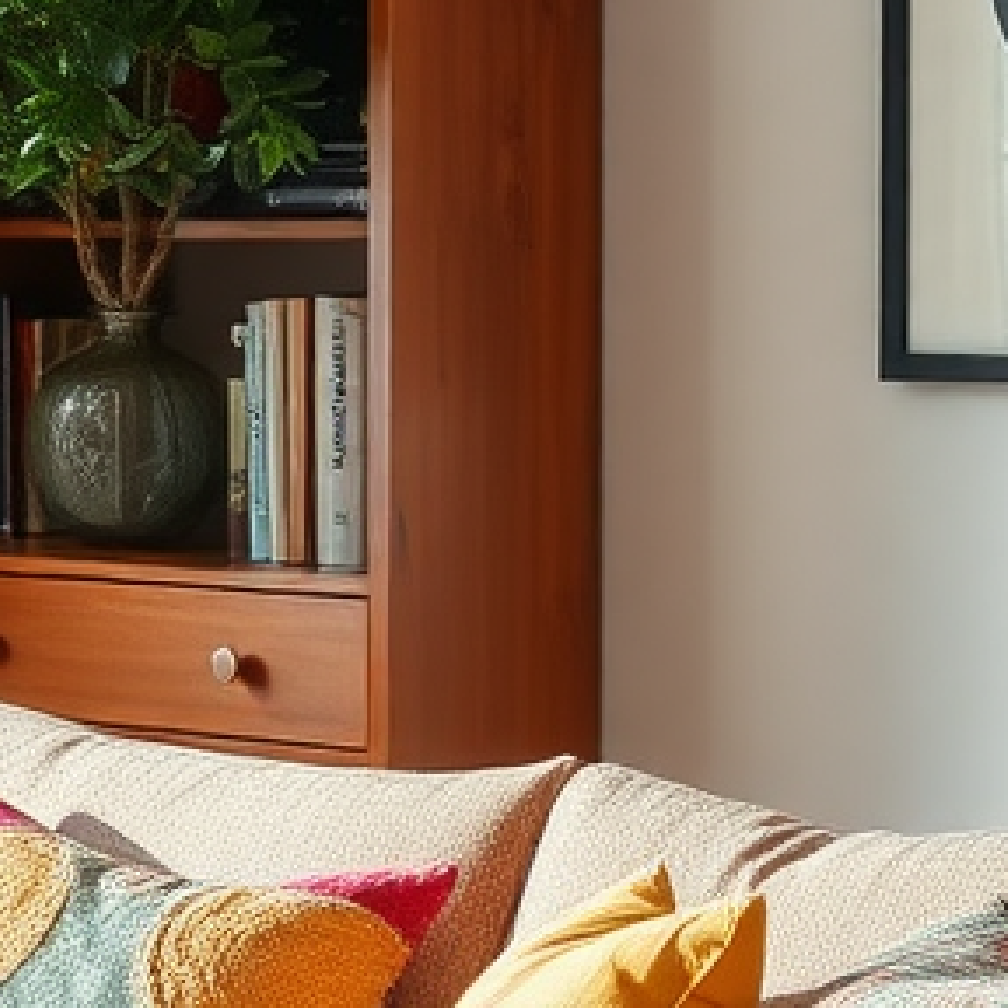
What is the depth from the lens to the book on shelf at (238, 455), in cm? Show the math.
Edge pixels: (238, 373), (236, 561)
True span across the line of sight ≈ 21.1 cm
Span in the image = √((238 - 236)² + (561 - 373)²) = 188 px
Focal length ≈ 4470 px
Depth = focal length · true span / span in the image = 4470 · 21.1 / 188 = 501.7 cm
